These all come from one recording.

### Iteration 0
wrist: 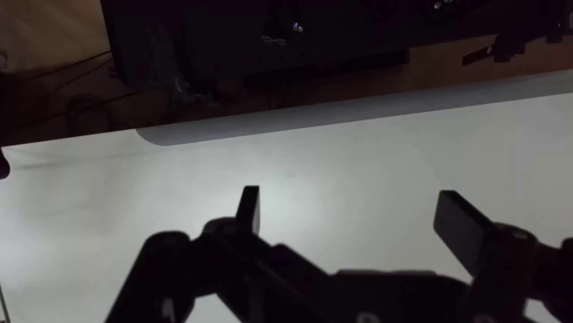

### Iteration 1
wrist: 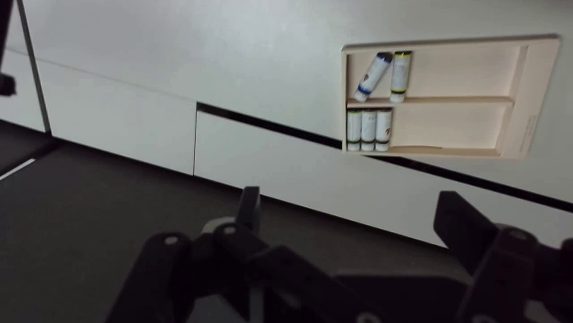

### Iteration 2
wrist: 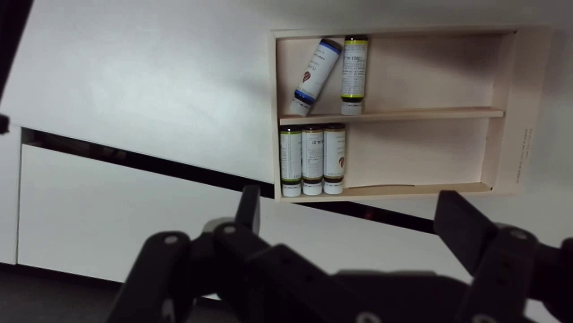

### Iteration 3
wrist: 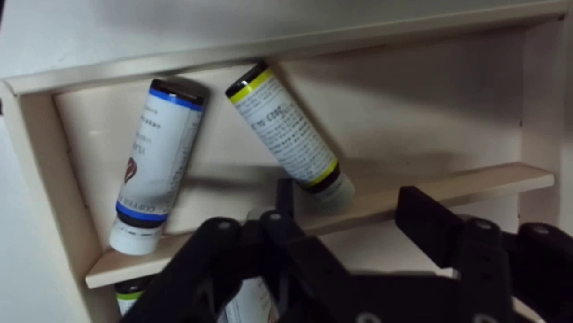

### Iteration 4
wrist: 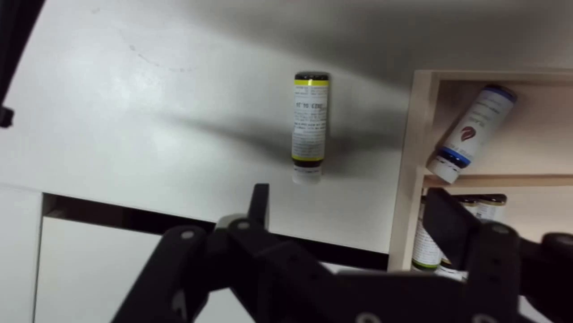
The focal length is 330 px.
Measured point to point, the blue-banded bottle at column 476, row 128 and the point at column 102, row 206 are 29 centimeters apart.
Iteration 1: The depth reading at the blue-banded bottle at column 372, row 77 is 51 centimeters.
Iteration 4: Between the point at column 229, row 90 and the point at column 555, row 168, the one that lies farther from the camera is the point at column 555, row 168.
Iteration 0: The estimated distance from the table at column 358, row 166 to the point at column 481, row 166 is 19 centimeters.
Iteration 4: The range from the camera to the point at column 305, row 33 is 23 centimeters.
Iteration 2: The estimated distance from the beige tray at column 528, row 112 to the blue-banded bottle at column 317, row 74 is 23 centimeters.
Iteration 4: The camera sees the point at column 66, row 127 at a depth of 23 centimeters.
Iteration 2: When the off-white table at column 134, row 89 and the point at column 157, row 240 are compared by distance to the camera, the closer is the point at column 157, row 240.
